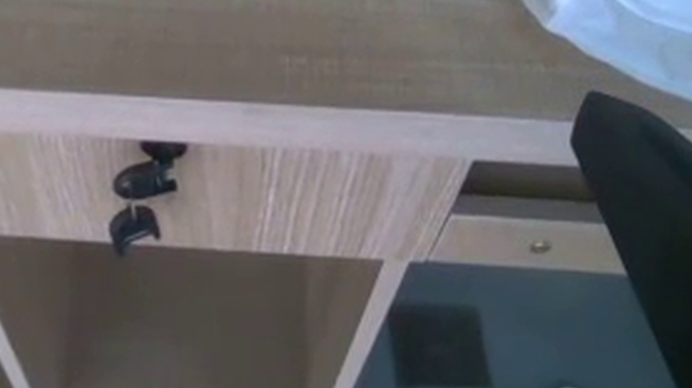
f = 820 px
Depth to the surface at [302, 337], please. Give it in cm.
Depth: 81.5 centimetres.
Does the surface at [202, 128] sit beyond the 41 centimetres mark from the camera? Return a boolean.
false
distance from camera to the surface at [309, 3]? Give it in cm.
Roughly 34.6 centimetres.
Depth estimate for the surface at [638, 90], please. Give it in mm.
The camera is 347 millimetres from the surface at [638, 90].
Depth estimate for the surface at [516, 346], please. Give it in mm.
Estimated at 996 millimetres.
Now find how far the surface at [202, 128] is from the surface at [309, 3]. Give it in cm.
Around 7.4 centimetres.
